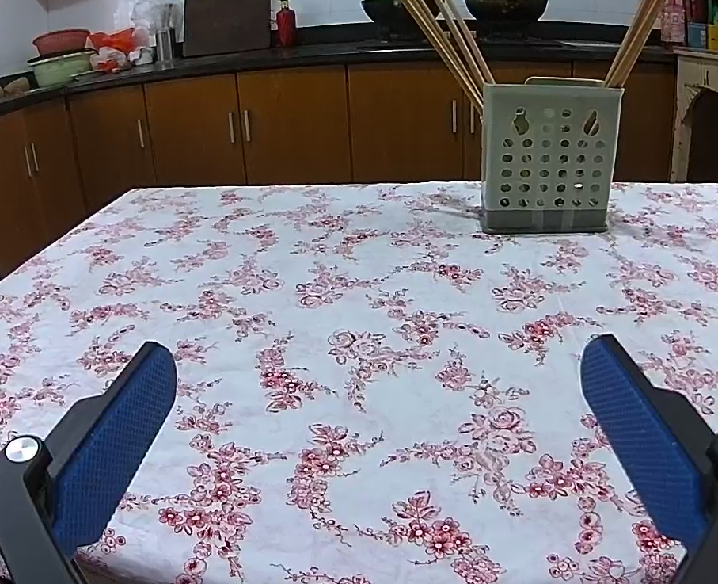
**Question:** The spot at pixel (x=669, y=314) — depth in centimeters? Digits only.
**Answer:** 31.0

**Question:** How far is the spot at pixel (x=480, y=500) from me, looking through this camera in centimeters? Digits only.
**Answer:** 20.5

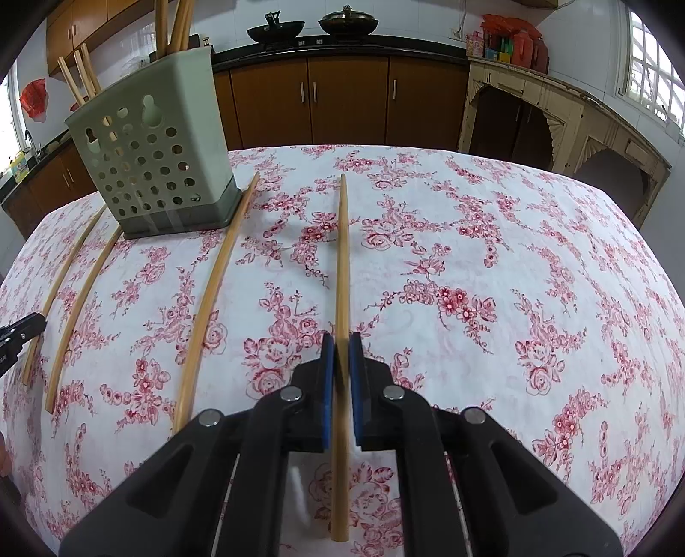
**Question:** The spot at pixel (x=387, y=435) — depth in centimeters? Digits only.
**Answer:** 6.8

**Question:** How far is the spot at pixel (x=507, y=105) from me, looking through this camera in centimeters? Digits only.
**Answer:** 100.6

